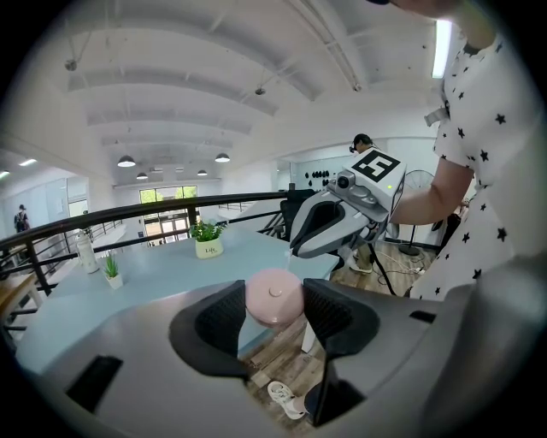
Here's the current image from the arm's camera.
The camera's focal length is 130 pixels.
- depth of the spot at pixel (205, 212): 6.036 metres
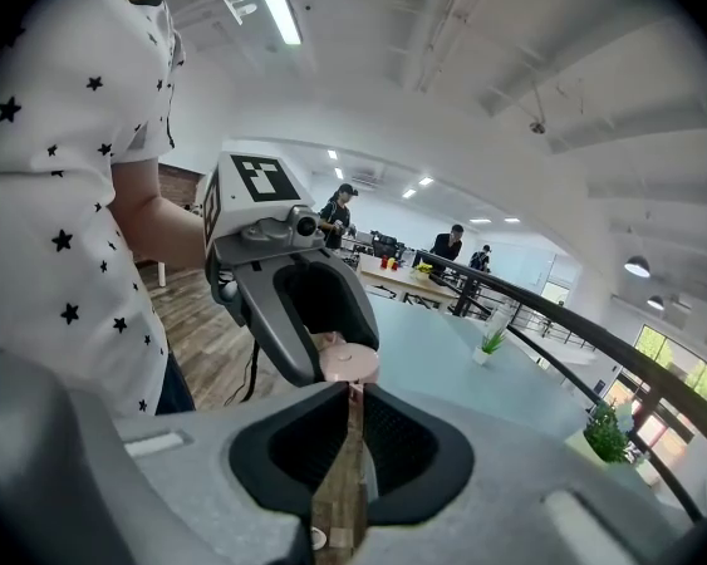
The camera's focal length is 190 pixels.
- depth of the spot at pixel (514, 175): 2.379 metres
